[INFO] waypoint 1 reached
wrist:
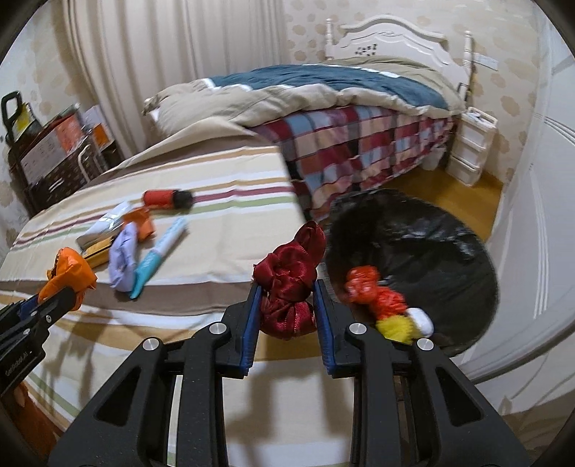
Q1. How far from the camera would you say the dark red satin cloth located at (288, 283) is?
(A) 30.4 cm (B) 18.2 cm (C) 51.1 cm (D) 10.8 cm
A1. (D)

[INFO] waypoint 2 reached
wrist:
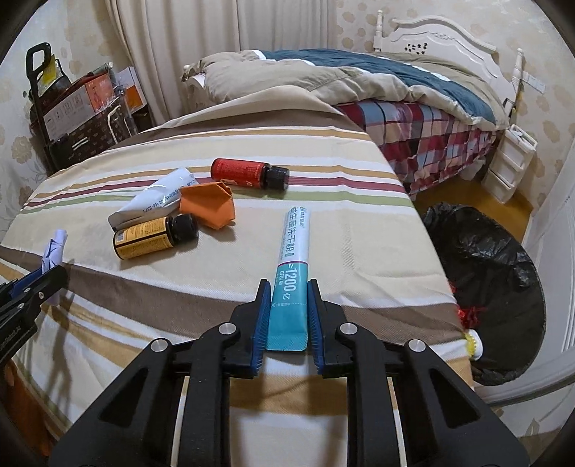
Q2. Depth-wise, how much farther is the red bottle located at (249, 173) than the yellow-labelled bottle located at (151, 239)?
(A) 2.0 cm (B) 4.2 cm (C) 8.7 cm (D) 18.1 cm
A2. (B)

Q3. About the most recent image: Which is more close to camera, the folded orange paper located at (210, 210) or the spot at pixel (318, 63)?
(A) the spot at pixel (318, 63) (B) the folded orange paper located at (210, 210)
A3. (B)

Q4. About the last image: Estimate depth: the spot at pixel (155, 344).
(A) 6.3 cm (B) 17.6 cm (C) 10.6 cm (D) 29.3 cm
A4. (A)

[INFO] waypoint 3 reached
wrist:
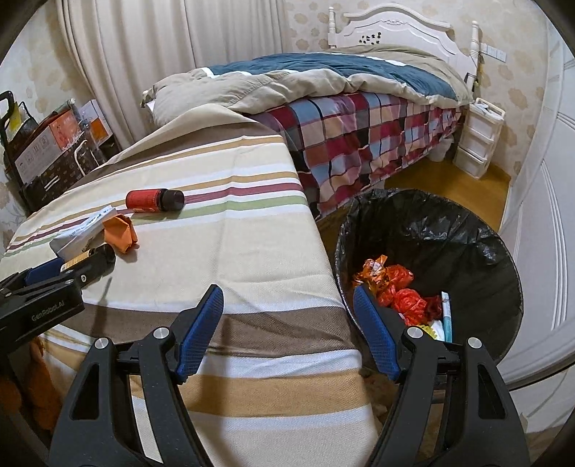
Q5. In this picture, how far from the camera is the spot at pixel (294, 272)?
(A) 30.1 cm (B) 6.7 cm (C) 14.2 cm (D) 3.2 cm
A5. (C)

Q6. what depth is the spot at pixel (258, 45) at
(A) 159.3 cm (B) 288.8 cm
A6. (A)

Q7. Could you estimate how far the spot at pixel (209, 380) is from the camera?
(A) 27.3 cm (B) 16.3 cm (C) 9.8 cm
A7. (C)

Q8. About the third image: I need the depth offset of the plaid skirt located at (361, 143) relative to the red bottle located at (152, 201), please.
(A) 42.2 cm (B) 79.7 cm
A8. (A)

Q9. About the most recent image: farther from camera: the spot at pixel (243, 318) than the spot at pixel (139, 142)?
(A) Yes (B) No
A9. (B)

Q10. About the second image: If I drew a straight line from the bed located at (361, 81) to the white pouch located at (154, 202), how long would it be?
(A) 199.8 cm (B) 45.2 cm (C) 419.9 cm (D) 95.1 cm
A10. (B)

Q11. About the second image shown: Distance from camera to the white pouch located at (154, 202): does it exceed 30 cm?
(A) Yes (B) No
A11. (B)

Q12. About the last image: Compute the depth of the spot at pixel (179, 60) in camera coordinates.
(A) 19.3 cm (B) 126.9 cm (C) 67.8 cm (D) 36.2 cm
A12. (B)

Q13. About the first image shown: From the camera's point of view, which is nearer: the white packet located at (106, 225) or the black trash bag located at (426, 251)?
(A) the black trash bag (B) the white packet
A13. (B)

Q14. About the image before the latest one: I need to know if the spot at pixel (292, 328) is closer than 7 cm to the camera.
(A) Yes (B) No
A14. (B)

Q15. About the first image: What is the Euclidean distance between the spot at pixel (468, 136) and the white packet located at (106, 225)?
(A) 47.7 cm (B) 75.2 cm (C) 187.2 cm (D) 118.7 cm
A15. (C)

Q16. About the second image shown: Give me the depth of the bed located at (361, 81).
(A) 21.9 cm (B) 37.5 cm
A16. (B)

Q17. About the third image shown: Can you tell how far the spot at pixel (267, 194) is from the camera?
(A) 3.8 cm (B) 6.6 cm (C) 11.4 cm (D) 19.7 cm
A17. (D)

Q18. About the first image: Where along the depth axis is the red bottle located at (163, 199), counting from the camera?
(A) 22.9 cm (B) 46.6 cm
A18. (A)

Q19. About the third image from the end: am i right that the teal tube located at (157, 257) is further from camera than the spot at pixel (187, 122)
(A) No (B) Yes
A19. (A)

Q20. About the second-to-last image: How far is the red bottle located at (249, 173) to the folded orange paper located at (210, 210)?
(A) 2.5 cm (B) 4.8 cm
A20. (B)

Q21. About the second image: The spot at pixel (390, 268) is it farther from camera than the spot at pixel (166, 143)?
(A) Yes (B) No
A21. (B)

